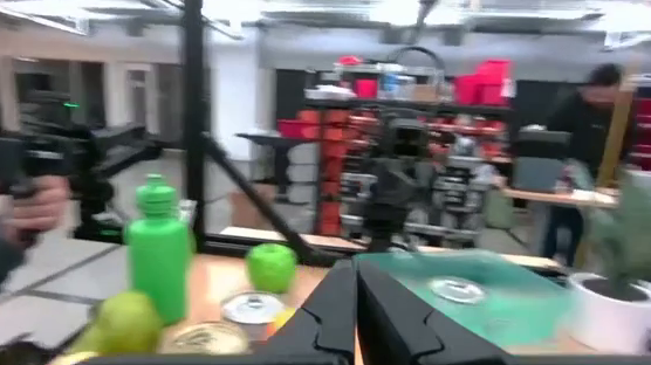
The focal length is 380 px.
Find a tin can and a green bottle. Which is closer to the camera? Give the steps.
Tin can: pixel (216, 338), depth ≈ 40.6 cm
Green bottle: pixel (158, 236), depth ≈ 46.8 cm
Compare the depths: 40.6 < 46.8
Closer: tin can
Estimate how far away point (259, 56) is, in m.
4.662
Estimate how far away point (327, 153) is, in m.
2.669
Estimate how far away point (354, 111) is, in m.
2.394
